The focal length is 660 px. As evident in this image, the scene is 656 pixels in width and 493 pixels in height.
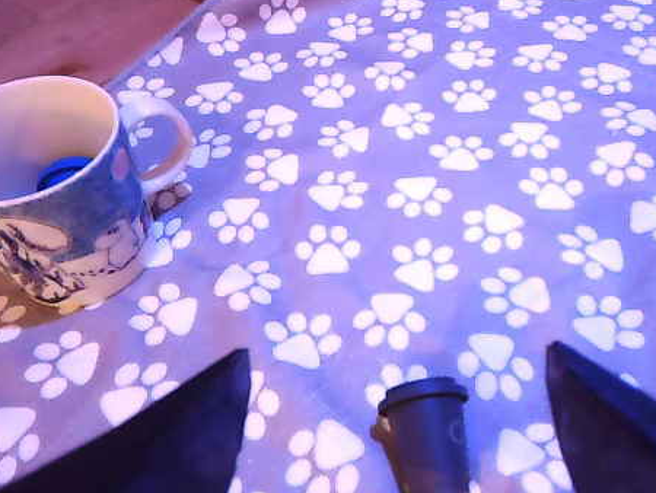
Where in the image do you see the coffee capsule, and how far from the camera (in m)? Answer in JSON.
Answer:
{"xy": [429, 436], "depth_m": 0.244}

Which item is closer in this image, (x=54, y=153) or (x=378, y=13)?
(x=54, y=153)

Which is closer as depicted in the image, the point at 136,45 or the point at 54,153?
the point at 54,153

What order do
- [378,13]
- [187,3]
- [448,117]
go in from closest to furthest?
[448,117], [378,13], [187,3]

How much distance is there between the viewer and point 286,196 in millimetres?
359

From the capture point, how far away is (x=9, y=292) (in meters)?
0.334

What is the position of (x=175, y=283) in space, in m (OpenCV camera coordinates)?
(-0.074, 0.018, 0.328)

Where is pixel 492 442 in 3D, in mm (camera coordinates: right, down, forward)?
(66, 79, 265)

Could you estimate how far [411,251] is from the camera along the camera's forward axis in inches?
12.96

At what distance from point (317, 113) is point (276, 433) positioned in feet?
0.665

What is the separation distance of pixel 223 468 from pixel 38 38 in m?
0.450

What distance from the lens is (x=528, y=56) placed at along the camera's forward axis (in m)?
0.421

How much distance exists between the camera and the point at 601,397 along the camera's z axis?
100 mm

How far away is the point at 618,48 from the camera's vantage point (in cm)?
41.8

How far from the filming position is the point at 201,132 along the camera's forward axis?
398mm

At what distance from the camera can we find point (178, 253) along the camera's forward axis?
340 millimetres

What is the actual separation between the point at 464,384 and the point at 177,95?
260 millimetres

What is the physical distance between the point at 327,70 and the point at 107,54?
0.156 metres
